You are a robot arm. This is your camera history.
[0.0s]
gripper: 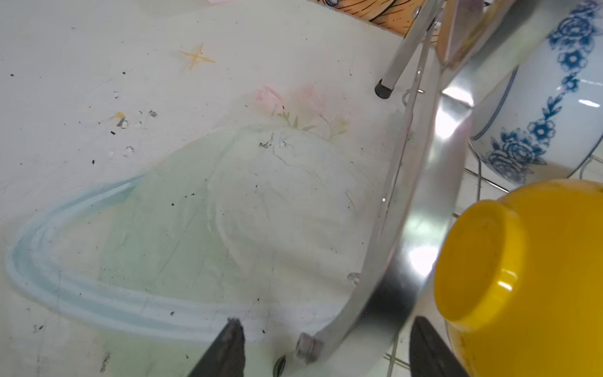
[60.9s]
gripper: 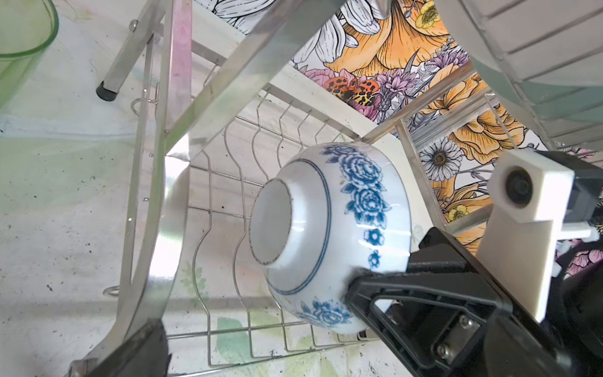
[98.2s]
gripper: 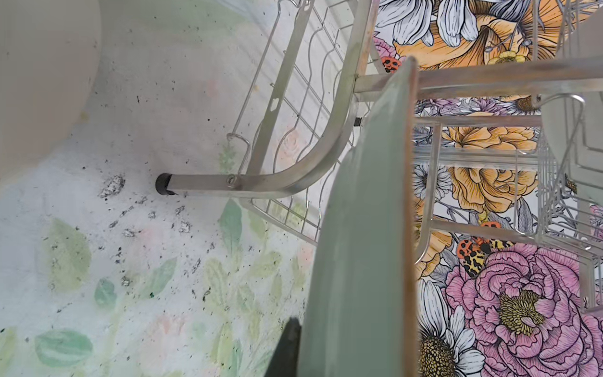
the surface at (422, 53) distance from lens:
65.4 cm.
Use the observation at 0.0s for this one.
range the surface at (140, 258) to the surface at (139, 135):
8.0 cm.
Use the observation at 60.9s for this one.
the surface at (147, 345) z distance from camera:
9.1 cm.
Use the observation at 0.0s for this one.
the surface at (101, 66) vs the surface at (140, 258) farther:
The surface at (101, 66).
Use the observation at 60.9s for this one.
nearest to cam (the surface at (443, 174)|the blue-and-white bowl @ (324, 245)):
The blue-and-white bowl @ (324, 245).
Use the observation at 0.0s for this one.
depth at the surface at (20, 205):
19.9 cm.
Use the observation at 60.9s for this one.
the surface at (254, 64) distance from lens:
11.1 cm.
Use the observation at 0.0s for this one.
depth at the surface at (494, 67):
8.1 cm.
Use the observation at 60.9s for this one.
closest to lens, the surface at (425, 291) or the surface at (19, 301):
The surface at (425, 291).
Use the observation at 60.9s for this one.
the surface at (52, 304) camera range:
22.7 cm.
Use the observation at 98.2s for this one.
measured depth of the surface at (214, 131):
30.5 cm.
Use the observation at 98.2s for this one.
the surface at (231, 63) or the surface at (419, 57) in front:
The surface at (231, 63).
